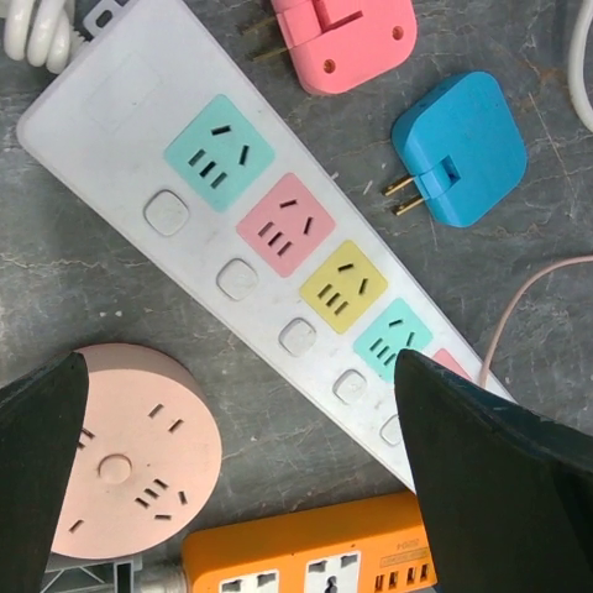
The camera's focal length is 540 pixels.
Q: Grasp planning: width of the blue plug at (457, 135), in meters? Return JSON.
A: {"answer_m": 0.060}
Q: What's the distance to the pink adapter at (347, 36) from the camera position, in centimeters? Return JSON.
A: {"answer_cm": 22.5}
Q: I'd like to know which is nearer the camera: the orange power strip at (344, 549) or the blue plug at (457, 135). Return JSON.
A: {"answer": "blue plug"}
